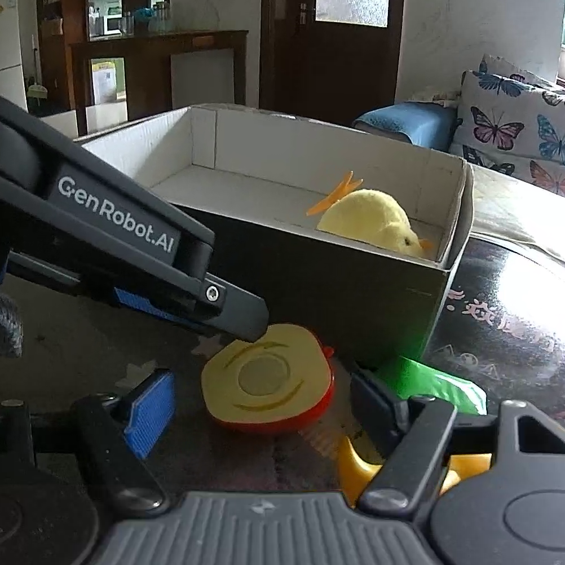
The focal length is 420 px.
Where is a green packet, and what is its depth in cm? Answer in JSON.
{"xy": [408, 377], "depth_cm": 17.7}
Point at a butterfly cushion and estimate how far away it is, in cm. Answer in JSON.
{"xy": [537, 135], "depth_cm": 123.0}
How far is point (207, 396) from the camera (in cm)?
17.4
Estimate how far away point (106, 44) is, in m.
2.043
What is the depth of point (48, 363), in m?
0.209
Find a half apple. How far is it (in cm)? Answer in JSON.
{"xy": [273, 384], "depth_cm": 17.2}
